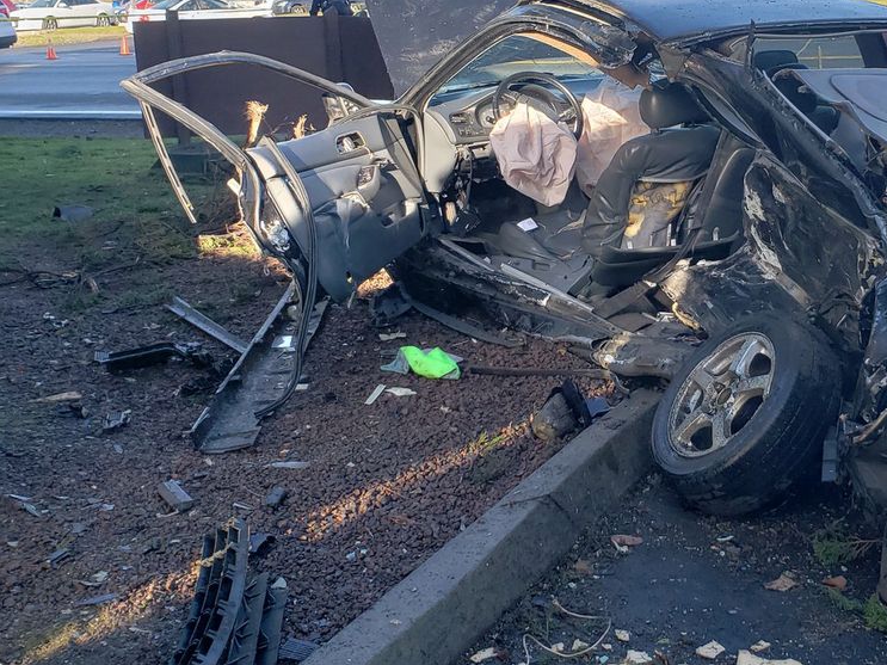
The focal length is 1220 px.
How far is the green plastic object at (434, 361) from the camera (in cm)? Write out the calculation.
Edge pixels: (404, 361), (459, 365)
True size: about 26.2 cm
Size in the image = sqrt((459 - 404)^2 + (365 - 361)^2) = 55 px
Depth = focal length * true size / size in the image = 1220 * 26.2 / 55 = 581.2 cm
